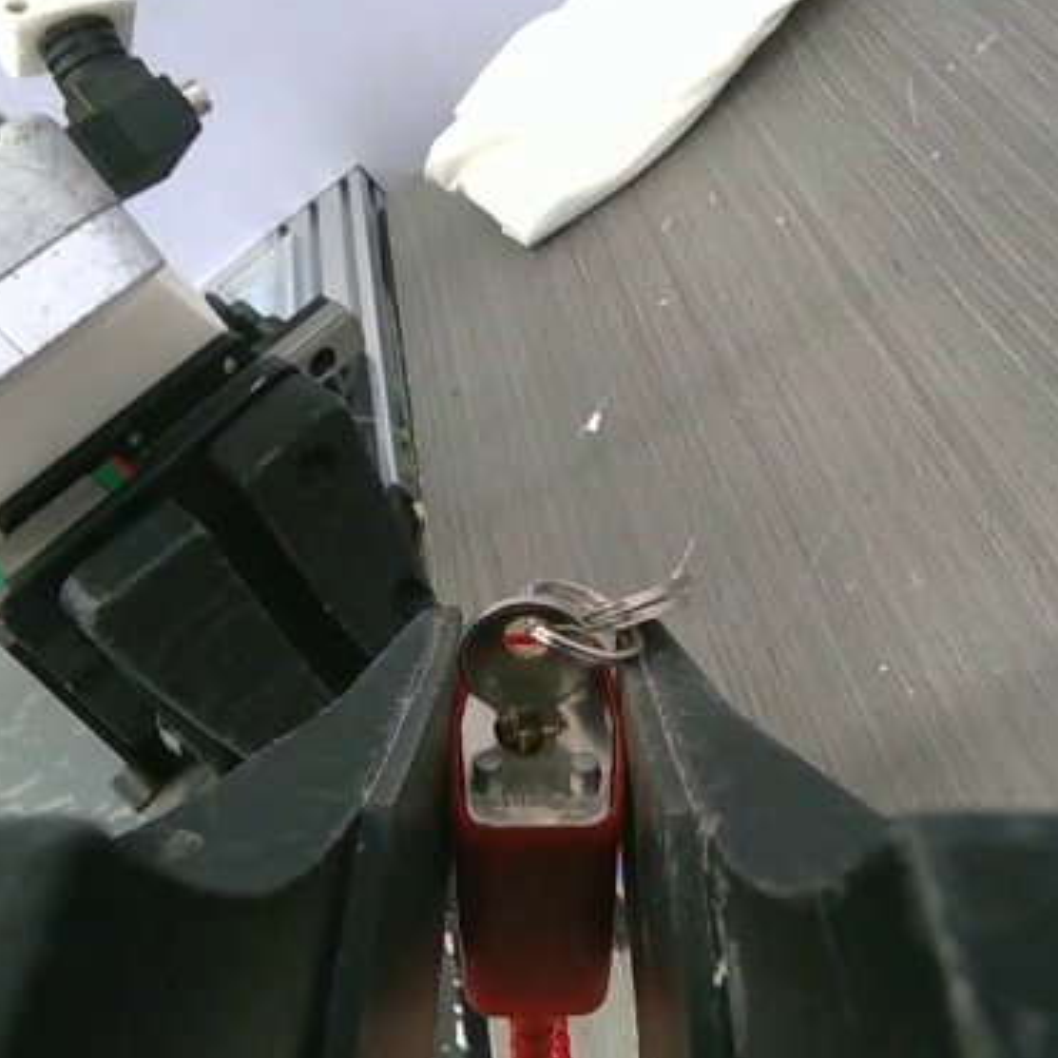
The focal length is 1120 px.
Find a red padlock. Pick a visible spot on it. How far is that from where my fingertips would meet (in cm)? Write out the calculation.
Where the fingertips would meet: at (538, 635), depth ≈ 14.9 cm
Red padlock: at (534, 788), depth ≈ 11.8 cm
Ahead = object depth - fingertip depth = 11.8 - 14.9 = -3.1 cm
Right of the fingertips ≈ 0.0 cm
Down from the fingertips ≈ 1.3 cm
Distance = √(ahead² + right² + down²) = √((-3.1)² + 0.0² + 1.3²) = 3.4 cm
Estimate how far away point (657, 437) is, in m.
0.487
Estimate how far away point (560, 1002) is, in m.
0.120
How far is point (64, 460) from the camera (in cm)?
17.4
